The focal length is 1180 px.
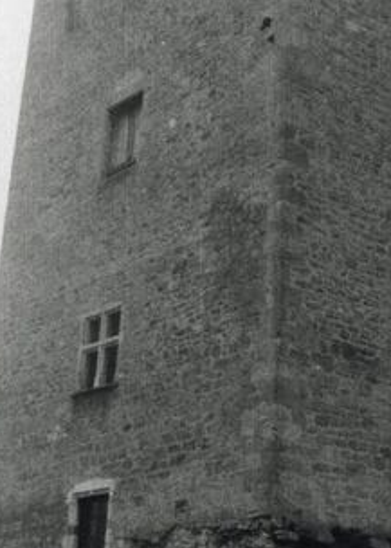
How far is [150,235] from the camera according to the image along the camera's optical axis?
18231 mm

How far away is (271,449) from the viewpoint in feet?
48.5

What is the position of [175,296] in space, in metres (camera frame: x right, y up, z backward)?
(-0.28, -0.32, -17.25)

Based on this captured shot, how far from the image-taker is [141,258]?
18.3 m

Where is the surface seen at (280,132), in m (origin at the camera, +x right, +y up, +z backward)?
(1.18, 1.97, -16.35)

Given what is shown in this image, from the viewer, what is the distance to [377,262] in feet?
55.5

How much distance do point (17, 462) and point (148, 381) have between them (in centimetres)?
359

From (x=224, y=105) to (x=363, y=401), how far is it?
4910 mm

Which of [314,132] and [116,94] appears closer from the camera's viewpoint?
[314,132]

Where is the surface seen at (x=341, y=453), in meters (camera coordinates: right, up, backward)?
(1.92, -2.36, -15.53)

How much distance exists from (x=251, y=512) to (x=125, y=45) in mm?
9254

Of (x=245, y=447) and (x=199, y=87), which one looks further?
(x=199, y=87)

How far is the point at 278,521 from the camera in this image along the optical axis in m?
14.5

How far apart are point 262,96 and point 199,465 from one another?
5318 mm

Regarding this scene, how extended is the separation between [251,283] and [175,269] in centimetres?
189

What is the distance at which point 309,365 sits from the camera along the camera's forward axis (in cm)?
1552

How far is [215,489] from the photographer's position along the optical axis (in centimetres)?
1539

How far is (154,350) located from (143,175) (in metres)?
3.11

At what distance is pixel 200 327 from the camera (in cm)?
1653

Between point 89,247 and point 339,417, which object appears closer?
point 339,417

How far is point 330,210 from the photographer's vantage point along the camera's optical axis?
16554 millimetres
